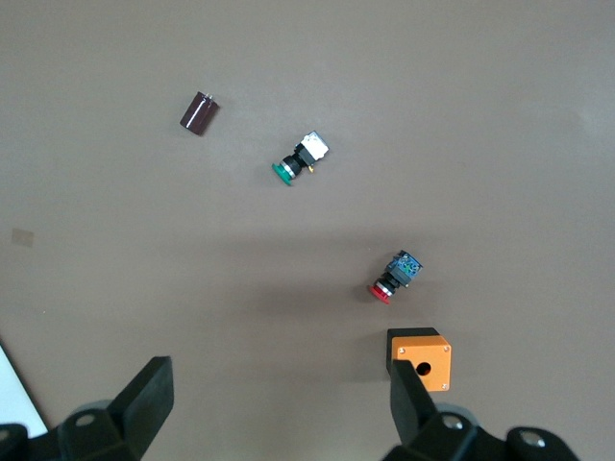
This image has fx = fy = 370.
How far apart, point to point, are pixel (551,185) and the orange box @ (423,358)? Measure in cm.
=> 32 cm
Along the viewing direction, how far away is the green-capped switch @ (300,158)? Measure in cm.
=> 51 cm
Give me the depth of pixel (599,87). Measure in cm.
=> 53 cm
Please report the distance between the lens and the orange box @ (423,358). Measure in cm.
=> 52 cm
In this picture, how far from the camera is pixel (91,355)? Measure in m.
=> 0.57 m
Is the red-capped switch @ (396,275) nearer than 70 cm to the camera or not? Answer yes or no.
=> yes
